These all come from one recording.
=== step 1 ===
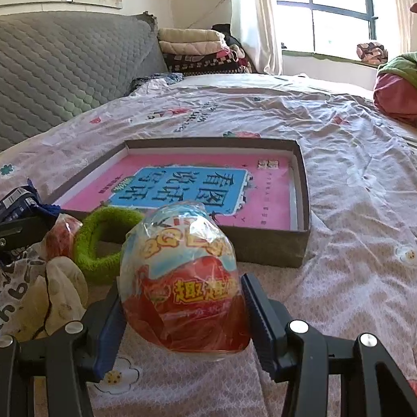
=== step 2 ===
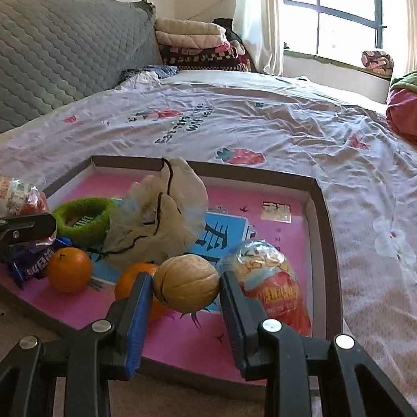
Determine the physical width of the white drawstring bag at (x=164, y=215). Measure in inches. 3.8 inches.
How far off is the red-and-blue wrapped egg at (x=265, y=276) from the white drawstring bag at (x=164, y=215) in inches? 3.5 inches.
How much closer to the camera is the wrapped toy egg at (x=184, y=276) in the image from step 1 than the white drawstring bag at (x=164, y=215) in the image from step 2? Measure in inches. 4.0 inches.
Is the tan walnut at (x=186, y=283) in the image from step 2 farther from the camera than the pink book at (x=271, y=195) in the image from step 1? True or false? False.
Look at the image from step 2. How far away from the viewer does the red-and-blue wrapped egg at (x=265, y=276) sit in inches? 4.9 inches.
